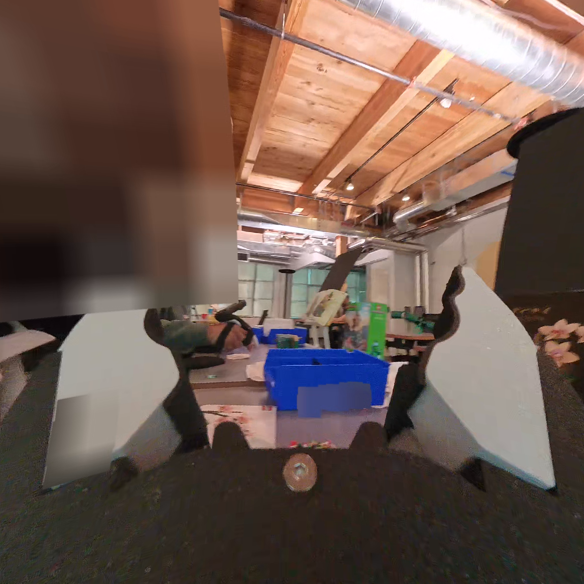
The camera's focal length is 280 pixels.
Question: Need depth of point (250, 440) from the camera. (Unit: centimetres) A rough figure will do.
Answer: Around 49 centimetres.

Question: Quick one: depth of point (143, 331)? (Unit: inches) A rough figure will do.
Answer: It's roughly 3 inches from the lens.

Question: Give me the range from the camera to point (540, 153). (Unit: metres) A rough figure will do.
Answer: Estimated at 0.50 metres.

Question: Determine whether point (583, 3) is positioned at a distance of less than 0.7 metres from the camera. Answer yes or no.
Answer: No.

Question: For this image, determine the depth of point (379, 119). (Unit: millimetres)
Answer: 2936 millimetres, roughly.

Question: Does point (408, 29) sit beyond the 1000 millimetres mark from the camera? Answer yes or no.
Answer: Yes.

